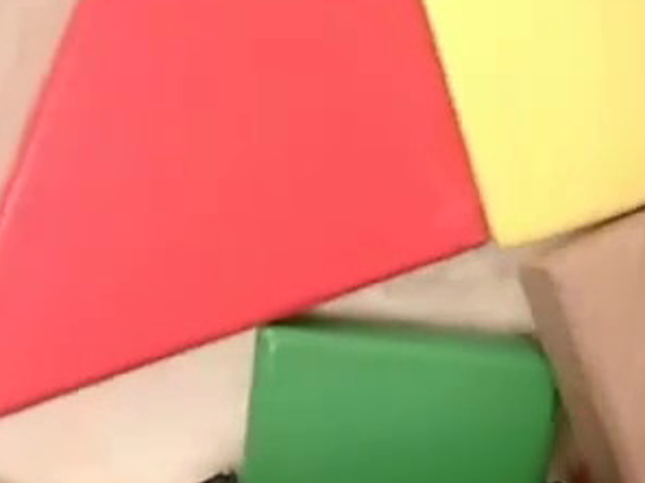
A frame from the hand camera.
What is the direct line distance between the point at x=210, y=388 and the point at x=380, y=266 (millimeters)? Tell me briefly. -> Approximately 28 mm.
What is the direct line distance between the point at x=454, y=425 and the point at x=107, y=303 (millimeters)? Tell me briefly. -> Approximately 45 mm.
What is the direct line distance between the point at x=367, y=64 and the point at x=371, y=98 (millimeters)? Tell me briefly. -> Approximately 4 mm.
Is the point at x=175, y=264 in excess of 80 mm from the lens? -> yes
